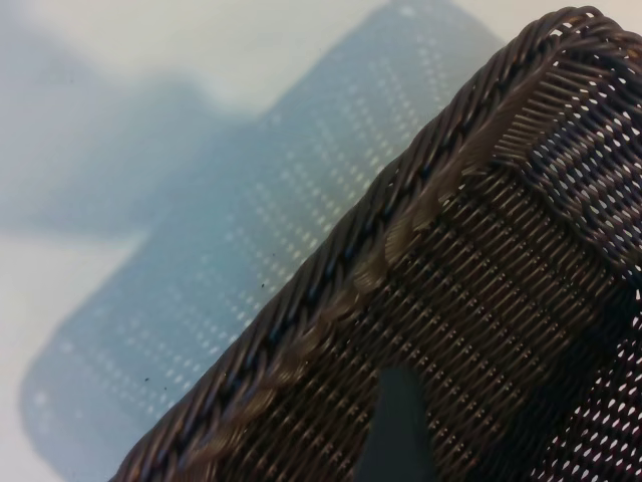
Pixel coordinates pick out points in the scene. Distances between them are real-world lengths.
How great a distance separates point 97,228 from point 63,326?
0.167 feet

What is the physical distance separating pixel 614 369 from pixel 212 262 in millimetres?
230

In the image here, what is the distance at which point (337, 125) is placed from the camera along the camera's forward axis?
289 millimetres

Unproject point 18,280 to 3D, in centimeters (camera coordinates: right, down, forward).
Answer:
(-14.8, 2.5, 25.0)

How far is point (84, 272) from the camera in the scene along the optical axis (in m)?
0.26

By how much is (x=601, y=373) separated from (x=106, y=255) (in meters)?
0.28

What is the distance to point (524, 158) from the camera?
29.1 cm

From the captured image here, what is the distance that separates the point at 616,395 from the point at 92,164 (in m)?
0.30

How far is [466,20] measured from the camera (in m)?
0.30

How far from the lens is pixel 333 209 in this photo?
0.28 meters

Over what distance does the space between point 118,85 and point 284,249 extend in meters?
0.12

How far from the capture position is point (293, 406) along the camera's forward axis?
0.874 feet

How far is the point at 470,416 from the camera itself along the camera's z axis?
28.5 centimetres

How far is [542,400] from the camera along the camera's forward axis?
0.29m

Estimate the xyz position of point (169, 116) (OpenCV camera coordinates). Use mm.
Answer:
(-80, -56, 262)

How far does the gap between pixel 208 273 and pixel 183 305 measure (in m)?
0.02

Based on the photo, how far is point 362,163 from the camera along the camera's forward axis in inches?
11.41

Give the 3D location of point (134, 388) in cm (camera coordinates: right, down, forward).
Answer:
(-9.8, 8.2, 26.5)
